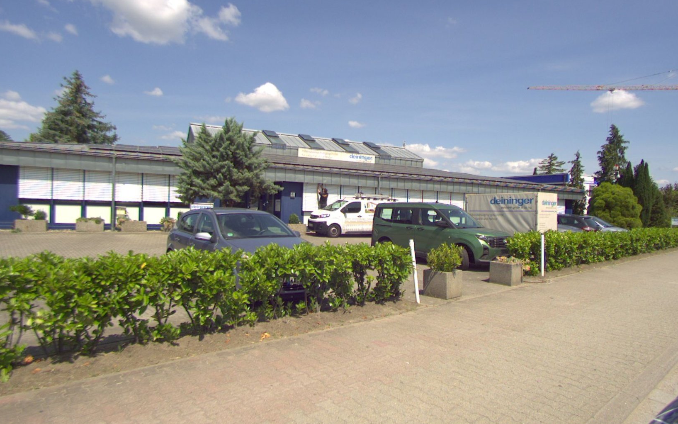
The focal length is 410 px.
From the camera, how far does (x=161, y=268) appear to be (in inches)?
159

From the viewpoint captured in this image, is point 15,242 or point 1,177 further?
point 1,177

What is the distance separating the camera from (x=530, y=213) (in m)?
12.9

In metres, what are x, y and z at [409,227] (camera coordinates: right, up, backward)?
(2.07, -0.43, -12.09)

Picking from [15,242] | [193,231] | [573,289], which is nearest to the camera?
[193,231]

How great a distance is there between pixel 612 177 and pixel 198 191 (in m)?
31.5

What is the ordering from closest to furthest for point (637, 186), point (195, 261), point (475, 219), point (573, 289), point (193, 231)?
point (195, 261), point (193, 231), point (573, 289), point (475, 219), point (637, 186)

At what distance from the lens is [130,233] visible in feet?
55.3

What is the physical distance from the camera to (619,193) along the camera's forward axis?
28049 millimetres

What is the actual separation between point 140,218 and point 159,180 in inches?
73.2

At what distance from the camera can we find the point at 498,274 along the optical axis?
8769mm

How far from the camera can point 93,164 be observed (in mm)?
17454

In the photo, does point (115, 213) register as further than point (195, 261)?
Yes

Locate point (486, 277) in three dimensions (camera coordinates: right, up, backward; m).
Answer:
(3.32, -1.42, -9.29)

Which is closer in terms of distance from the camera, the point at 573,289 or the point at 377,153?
the point at 573,289

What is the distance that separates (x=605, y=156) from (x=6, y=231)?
38.1 meters

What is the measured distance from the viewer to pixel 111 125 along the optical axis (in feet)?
125

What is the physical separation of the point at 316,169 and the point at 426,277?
1509 cm

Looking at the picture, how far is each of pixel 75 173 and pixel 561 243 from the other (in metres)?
18.5

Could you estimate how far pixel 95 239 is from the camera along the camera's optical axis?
571 inches

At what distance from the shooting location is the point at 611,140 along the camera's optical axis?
32436 mm

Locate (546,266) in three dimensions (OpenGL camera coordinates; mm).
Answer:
(5138, -1290, -10236)

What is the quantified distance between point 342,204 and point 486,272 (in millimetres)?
10564
